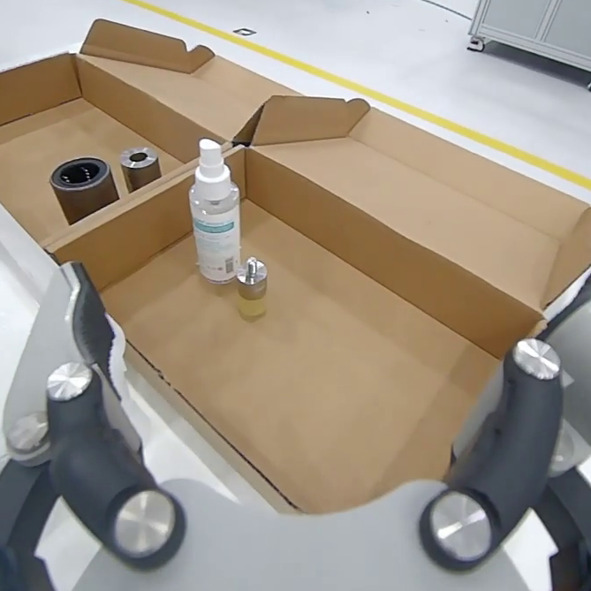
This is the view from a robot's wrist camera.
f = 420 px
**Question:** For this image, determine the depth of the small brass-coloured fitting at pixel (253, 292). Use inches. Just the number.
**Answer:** 14

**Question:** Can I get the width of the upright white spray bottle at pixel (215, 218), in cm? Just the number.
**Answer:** 4

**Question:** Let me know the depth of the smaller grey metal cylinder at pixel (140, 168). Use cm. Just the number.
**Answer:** 43

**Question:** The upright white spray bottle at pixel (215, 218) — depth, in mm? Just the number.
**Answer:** 344

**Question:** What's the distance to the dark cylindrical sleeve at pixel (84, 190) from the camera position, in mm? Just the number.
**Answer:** 372

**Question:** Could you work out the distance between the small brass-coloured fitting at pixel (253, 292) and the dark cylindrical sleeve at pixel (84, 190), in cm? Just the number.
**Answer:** 18

